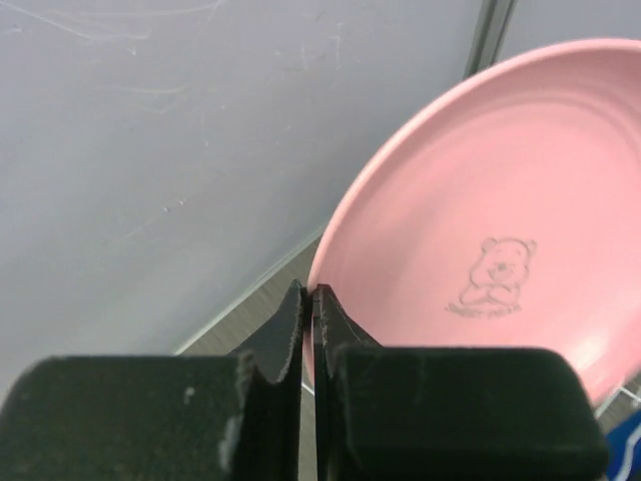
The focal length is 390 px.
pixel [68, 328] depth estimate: 33.6 centimeters
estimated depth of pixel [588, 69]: 13.1 centimeters
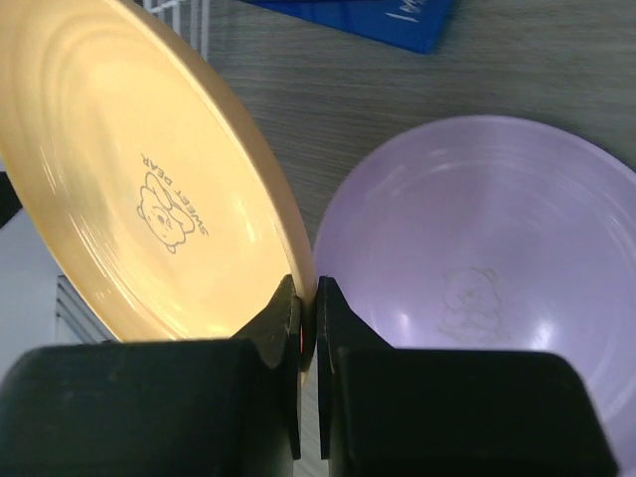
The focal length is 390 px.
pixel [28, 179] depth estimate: 20.7 centimeters
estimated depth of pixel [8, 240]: 60.7 centimeters
